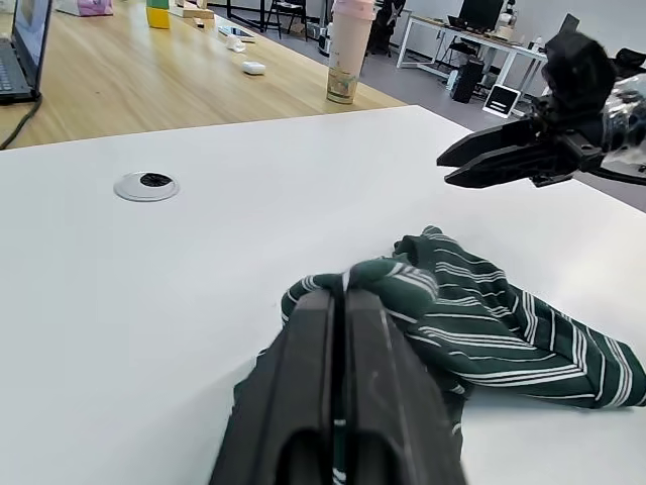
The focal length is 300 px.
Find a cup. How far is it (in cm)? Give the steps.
Position in the image: (347, 50)
Opposite edges: (329, 48), (364, 53)
Size in pixels = √((364 − 329)² + (53 − 48)²) = 35 px
True size ≈ 7.3 cm
Depth = focal length × true size ÷ size in pixels = 300 × 7.3 ÷ 35 = 62.6 cm
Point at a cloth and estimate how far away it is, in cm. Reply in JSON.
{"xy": [474, 324], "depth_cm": 25.1}
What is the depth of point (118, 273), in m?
0.24
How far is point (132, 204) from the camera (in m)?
0.29
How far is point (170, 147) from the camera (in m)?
0.38
